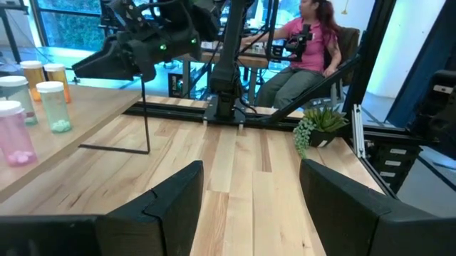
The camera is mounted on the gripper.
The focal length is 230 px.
(1) can u tell if the bottle near (16, 146) is left or right of gripper
Solution: left
(2) After going 0.28 m forward, am I still short of the bottle near (16, 146)? Answer yes or no.
Solution: no
